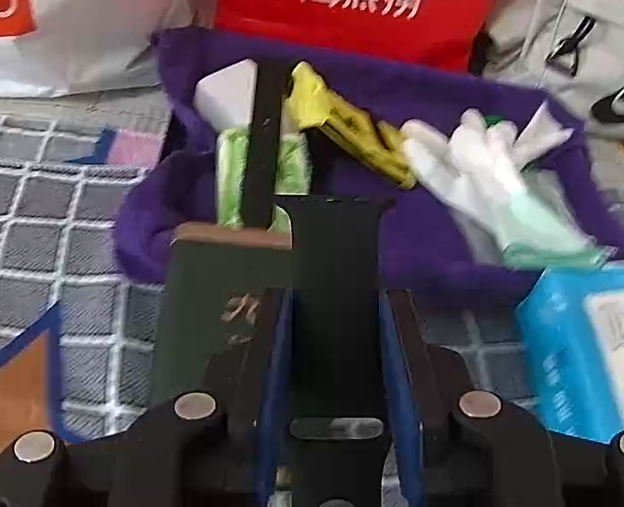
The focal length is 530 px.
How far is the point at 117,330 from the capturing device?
0.28m

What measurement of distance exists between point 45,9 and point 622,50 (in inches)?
19.00

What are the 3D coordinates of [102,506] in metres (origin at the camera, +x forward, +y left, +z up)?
(0.074, 0.033, -0.042)

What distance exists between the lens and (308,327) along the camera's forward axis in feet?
0.41

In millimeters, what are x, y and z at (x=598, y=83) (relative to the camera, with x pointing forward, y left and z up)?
(428, -272, 152)

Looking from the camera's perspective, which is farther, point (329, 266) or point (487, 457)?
point (329, 266)

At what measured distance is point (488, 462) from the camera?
7.2 centimetres

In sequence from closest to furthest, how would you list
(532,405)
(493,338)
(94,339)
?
(94,339)
(532,405)
(493,338)

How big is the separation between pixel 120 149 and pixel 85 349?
153 millimetres

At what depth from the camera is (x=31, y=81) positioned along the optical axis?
0.34 meters

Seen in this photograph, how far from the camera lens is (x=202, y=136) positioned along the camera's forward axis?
1.105ft

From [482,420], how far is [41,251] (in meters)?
0.29

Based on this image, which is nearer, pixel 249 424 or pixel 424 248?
pixel 249 424

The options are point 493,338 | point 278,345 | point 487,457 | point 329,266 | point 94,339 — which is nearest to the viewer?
point 487,457

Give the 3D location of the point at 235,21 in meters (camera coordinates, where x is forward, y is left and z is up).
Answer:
(0.400, 0.064, 0.187)

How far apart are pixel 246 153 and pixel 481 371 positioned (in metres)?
0.20

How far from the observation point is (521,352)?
0.32 metres

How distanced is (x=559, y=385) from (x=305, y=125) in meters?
0.22

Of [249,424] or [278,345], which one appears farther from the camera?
[278,345]

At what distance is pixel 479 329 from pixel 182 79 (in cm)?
26.6

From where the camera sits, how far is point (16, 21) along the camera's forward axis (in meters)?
0.28

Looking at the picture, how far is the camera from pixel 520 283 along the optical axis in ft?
1.03

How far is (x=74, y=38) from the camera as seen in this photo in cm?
31.2
